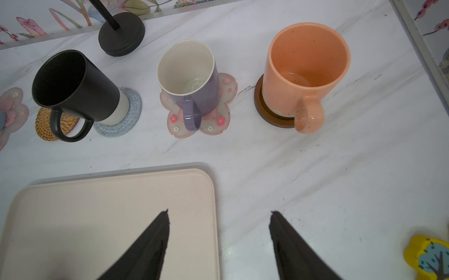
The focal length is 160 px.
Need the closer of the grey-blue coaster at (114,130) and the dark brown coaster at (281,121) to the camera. The dark brown coaster.
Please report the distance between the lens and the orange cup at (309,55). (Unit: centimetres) 22.8 centimetres.
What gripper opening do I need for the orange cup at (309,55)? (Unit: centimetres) 7.9 centimetres.
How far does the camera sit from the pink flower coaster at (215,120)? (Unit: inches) 11.3 inches.
